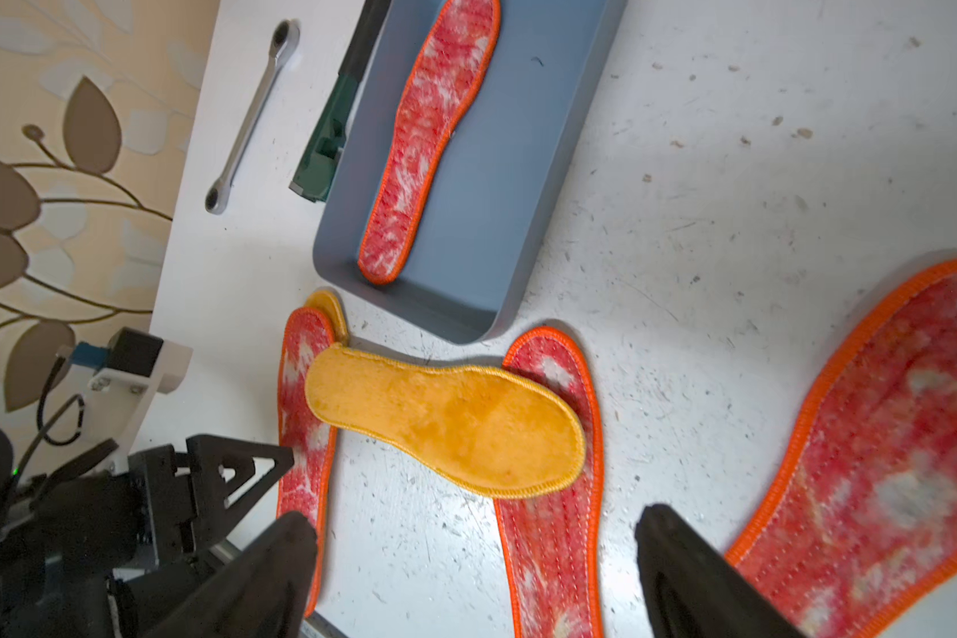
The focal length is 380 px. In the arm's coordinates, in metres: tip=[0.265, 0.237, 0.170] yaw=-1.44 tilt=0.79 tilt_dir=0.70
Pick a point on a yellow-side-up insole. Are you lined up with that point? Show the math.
Yellow-side-up insole: pixel (472, 418)
Going straight down, the gripper lands at: (593, 452)
Offset right in the picture ≈ -0.078 m
Offset up in the picture ≈ 0.016 m
Picture right, in the arm's axes = (cos(yaw), sin(yaw)) = (cos(-1.44), sin(-1.44)) = (0.130, -0.991)
Picture up, in the arm's axes = (-sin(yaw), cos(yaw)) = (0.991, 0.130)
Move = offset right · picture right + offset up · picture up = -0.078 · (0.130, -0.991) + 0.016 · (0.991, 0.130) = (0.006, 0.079) m
New position = tip + move = (0.265, 0.237) + (0.006, 0.079) = (0.271, 0.316) m
Length of the move = √(0.006² + 0.079²) = 0.079 m
Lined up (within 0.02 m)? 0.079 ≥ 0.02, so no
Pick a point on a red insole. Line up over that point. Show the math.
Red insole: pixel (457, 49)
Going straight down, the gripper lands at: (593, 452)
Offset right in the picture ≈ -0.090 m
Offset up in the picture ≈ 0.286 m
Picture right, in the arm's axes = (cos(yaw), sin(yaw)) = (cos(-1.44), sin(-1.44)) = (0.130, -0.991)
Picture up, in the arm's axes = (-sin(yaw), cos(yaw)) = (0.991, 0.130)
Move = offset right · picture right + offset up · picture up = -0.090 · (0.130, -0.991) + 0.286 · (0.991, 0.130) = (0.272, 0.126) m
New position = tip + move = (0.265, 0.237) + (0.272, 0.126) = (0.537, 0.363) m
Length of the move = √(0.272² + 0.126²) = 0.300 m
Already lined up (within 0.02 m)? 0.300 ≥ 0.02, so no
